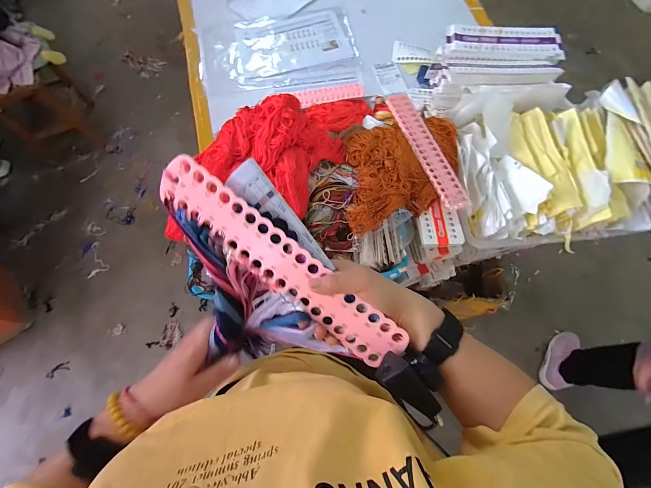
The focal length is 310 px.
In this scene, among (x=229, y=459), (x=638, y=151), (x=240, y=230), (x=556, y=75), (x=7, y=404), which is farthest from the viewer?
(x=7, y=404)

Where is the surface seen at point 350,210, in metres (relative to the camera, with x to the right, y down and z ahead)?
(0.051, -0.068, 0.624)

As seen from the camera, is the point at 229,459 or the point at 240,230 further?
the point at 240,230

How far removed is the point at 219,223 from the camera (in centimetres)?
30.9

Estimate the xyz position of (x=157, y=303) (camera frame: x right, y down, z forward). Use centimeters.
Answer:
(-76.3, 27.1, 138.8)

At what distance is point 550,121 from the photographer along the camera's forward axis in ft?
2.359

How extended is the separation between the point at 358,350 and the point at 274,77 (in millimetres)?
927

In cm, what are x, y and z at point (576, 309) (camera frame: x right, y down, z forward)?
(138.9, 36.3, 169.7)

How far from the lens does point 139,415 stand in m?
0.314

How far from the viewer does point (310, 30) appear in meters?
1.033

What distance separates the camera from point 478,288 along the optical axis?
49.06 inches

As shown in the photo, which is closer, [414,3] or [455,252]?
[455,252]

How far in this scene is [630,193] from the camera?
2.157ft

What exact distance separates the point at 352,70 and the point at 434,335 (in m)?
0.931

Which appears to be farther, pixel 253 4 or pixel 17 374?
pixel 17 374

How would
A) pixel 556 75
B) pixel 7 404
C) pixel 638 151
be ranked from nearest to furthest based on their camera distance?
pixel 638 151 < pixel 556 75 < pixel 7 404

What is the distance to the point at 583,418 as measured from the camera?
4.156 ft

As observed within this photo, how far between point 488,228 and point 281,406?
59.4 cm

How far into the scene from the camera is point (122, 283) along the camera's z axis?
4.512 feet

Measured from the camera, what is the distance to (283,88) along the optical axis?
0.944 meters

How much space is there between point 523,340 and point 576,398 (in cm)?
29.6

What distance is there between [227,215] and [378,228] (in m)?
0.378

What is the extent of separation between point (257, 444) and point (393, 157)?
0.552m
